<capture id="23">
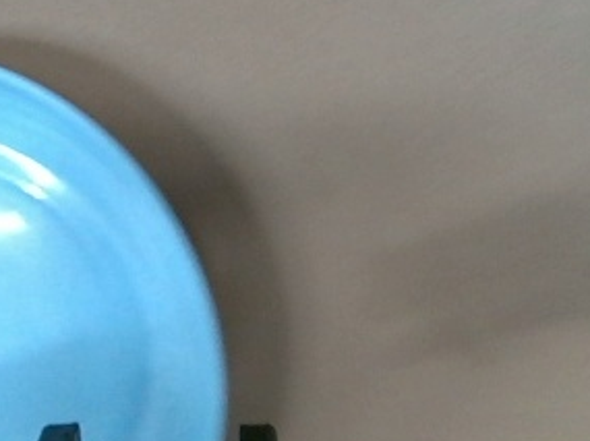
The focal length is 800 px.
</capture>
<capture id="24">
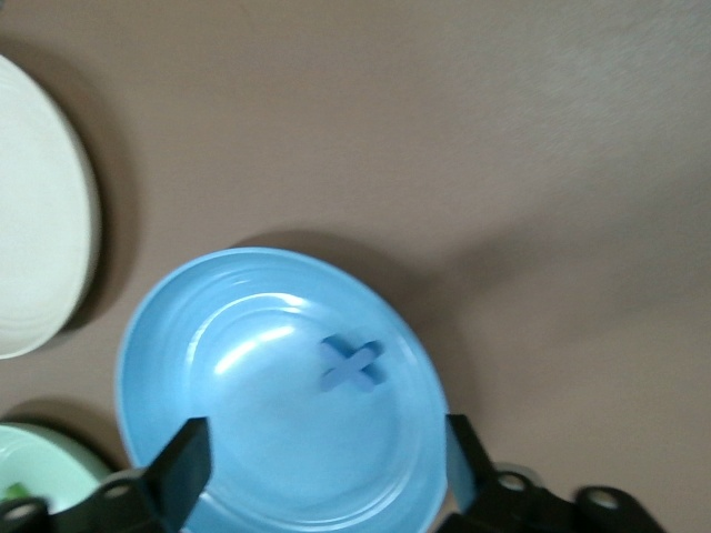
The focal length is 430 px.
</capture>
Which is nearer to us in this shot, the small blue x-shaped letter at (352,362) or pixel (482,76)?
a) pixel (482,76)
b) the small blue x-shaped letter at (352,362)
a

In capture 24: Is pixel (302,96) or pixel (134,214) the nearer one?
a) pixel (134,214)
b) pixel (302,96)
b

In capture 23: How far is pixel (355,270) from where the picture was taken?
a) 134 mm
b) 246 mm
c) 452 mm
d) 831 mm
b

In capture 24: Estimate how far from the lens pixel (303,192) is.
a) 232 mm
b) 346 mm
a

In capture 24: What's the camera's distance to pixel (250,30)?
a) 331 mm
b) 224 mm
b

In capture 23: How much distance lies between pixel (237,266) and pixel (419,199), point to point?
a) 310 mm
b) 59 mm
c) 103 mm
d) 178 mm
b

